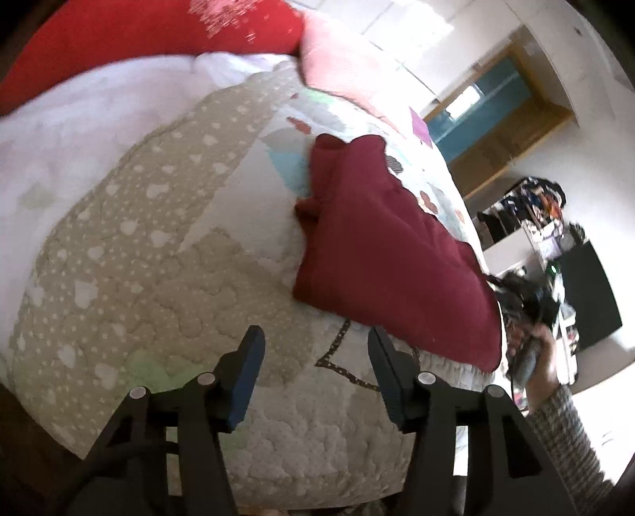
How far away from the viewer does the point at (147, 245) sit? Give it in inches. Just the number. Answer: 5.1
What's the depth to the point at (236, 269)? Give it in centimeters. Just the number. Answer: 16.5
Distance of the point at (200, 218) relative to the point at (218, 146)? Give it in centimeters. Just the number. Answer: 9.6
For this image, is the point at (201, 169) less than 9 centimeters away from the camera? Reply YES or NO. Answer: NO
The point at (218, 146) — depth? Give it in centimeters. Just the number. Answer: 20.8
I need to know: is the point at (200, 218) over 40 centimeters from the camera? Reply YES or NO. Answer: NO
